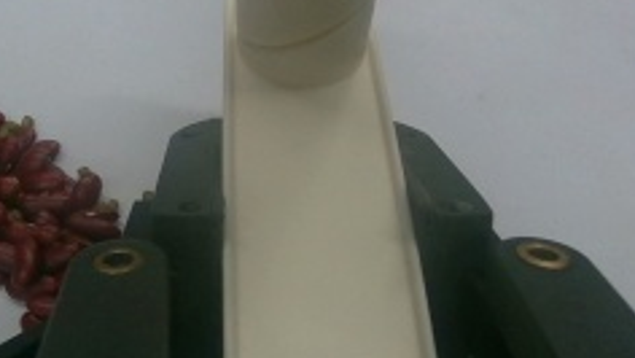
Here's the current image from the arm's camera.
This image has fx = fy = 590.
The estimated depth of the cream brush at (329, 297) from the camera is 8 cm.
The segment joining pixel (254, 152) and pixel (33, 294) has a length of 10 cm.
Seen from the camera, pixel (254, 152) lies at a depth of 9 cm.
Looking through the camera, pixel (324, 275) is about 8 cm away.
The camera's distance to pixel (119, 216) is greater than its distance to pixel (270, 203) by 9 cm.
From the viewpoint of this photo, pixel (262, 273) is 8 cm away.
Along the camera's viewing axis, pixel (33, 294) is 15 cm out.
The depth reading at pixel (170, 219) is 8 cm.
